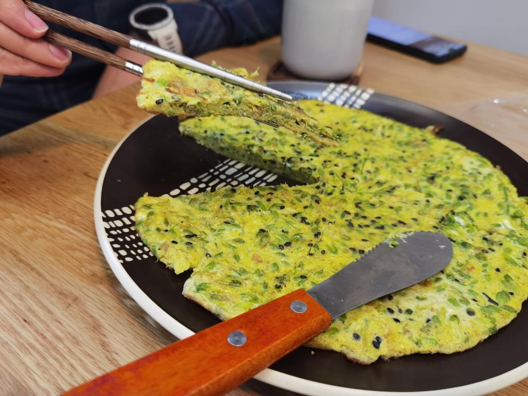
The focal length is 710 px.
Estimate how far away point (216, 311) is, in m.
0.359
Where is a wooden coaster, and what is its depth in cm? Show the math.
Position in the image: (287, 74)
Endpoints: (268, 73), (360, 76)
Apparent span = √((360 - 268)² + (76 - 73)²) = 92 px
Real span ≈ 8.4 cm
Distance from the camera = focal length · real span / apparent span = 710 · 8.4 / 92 = 64.8 cm
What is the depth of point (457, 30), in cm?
98.1
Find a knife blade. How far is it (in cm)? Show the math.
Position in the image: (383, 271)
Endpoints: (317, 301), (450, 242)
Apparent span = √((450 - 317)² + (301 - 242)²) = 145 px
Real span ≈ 7.8 cm
Distance from the camera = focal length · real span / apparent span = 710 · 7.8 / 145 = 38.2 cm
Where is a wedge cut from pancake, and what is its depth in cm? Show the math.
Position in the image: (220, 101)
Endpoints: (141, 81), (330, 128)
Apparent span = √((330 - 141)² + (128 - 81)²) = 195 px
Real span ≈ 11.2 cm
Distance from the camera = focal length · real span / apparent span = 710 · 11.2 / 195 = 40.8 cm
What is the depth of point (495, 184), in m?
0.461
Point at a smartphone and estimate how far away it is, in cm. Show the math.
Position in the image: (413, 42)
Endpoints: (367, 28), (462, 53)
Apparent span = √((462 - 367)² + (53 - 28)²) = 98 px
Real span ≈ 9.9 cm
Distance from the camera = focal length · real span / apparent span = 710 · 9.9 / 98 = 71.7 cm
